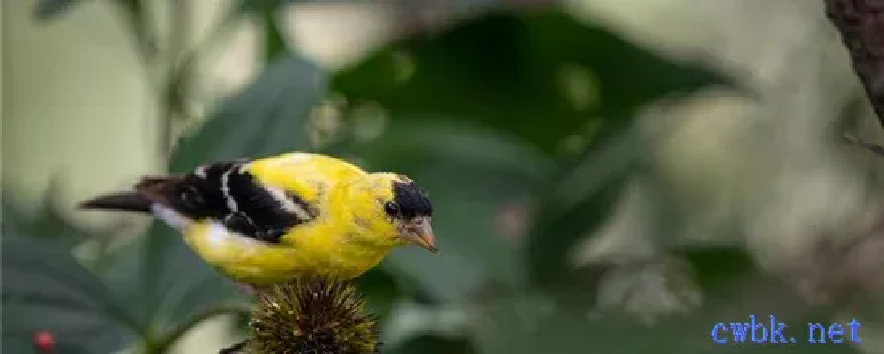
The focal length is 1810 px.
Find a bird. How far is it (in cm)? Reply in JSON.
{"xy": [283, 216], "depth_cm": 62.1}
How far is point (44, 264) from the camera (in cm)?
67.4
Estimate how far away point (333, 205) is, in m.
0.598
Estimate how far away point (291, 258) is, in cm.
61.5
